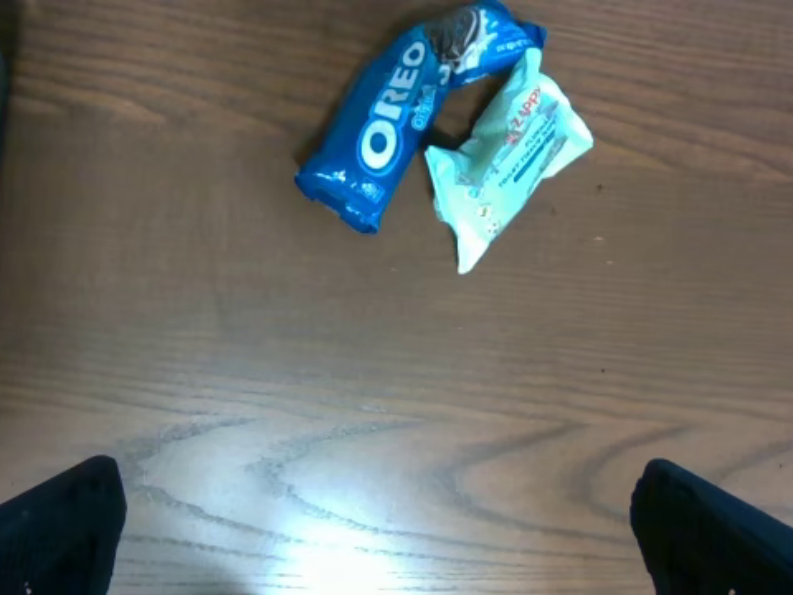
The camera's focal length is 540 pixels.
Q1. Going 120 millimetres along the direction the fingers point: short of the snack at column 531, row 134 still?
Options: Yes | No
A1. Yes

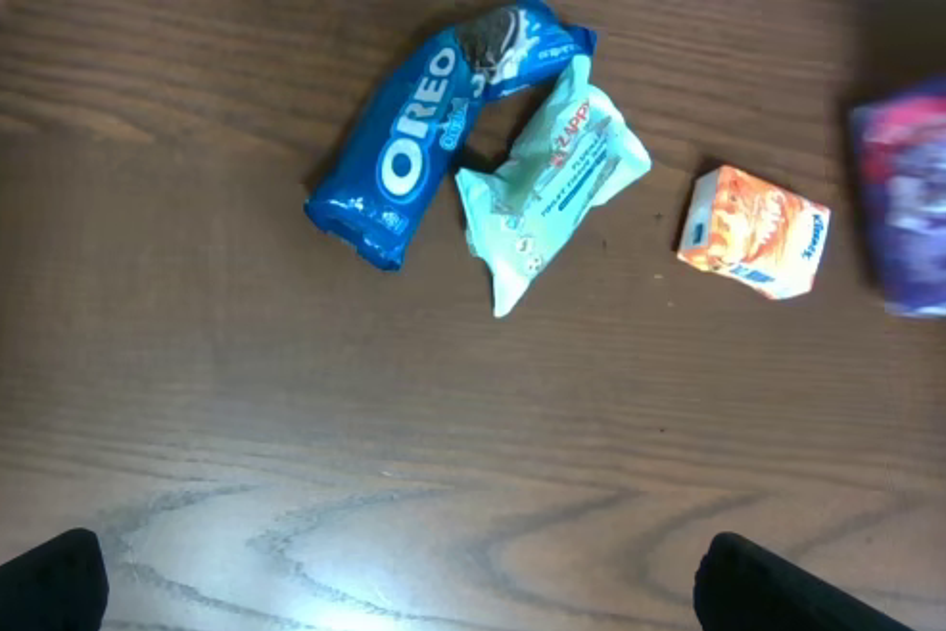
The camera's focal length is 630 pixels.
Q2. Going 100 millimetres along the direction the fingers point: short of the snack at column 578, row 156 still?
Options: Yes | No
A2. Yes

